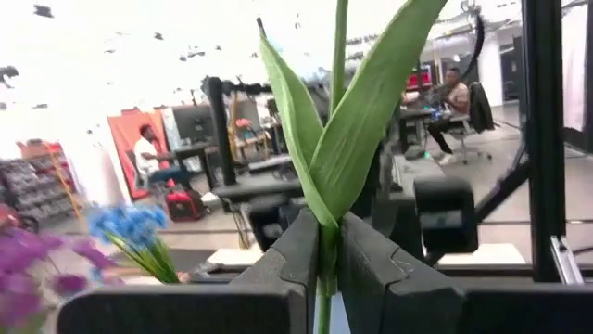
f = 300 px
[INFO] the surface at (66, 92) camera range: 4.4 m
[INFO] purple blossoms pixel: (31, 264)
